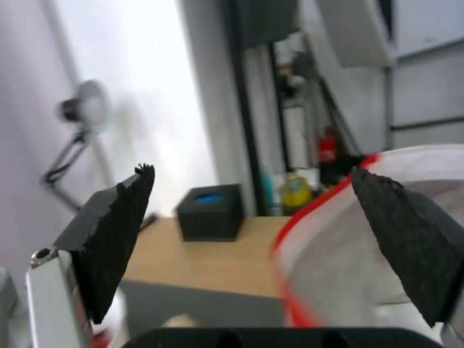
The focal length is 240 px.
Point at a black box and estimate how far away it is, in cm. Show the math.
Location: (210, 211)
Edge pixels: (178, 216), (243, 211)
Span in the image = √((243 - 178)² + (216 - 211)²) = 65 px
Real span ≈ 21.2 cm
Depth = focal length · real span / span in the image = 240 · 21.2 / 65 = 78.3 cm
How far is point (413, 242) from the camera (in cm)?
8.5
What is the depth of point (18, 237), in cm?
103.3
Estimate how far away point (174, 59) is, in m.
0.74
